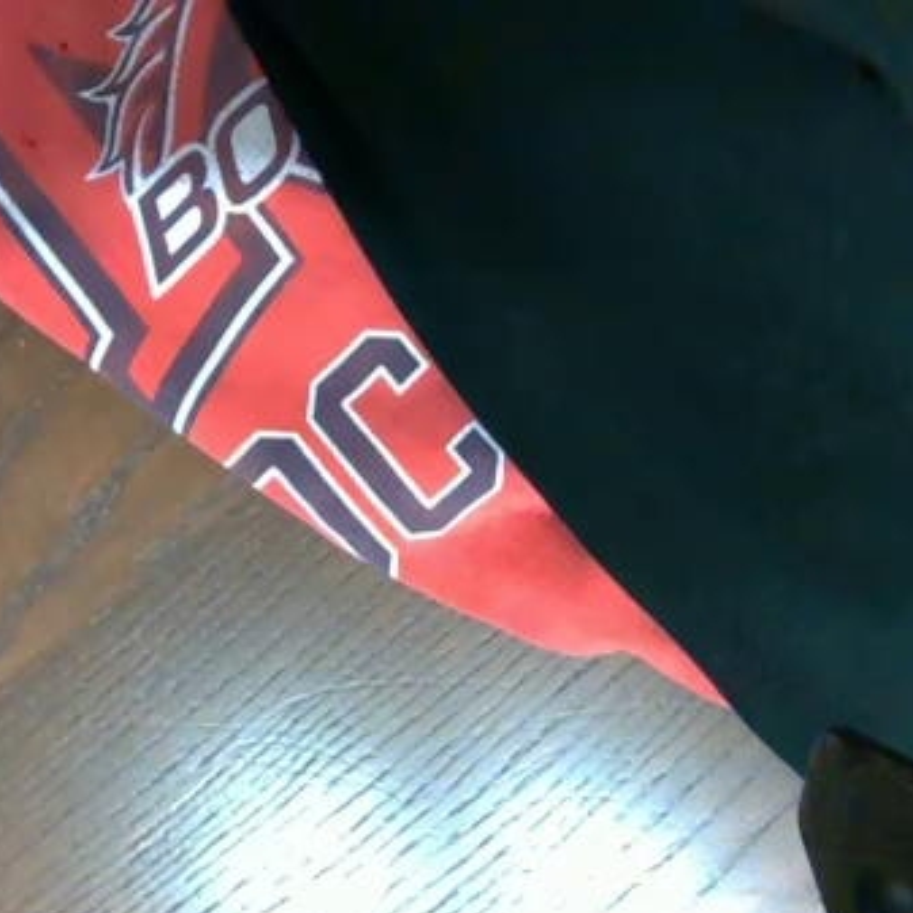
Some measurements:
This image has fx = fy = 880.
Q: TCP to the black cloth at (805,323), side/vertical/depth components? Answer in millimeters. Roughly is fine.
A: 101 mm to the right / 21 mm up / 127 mm forward
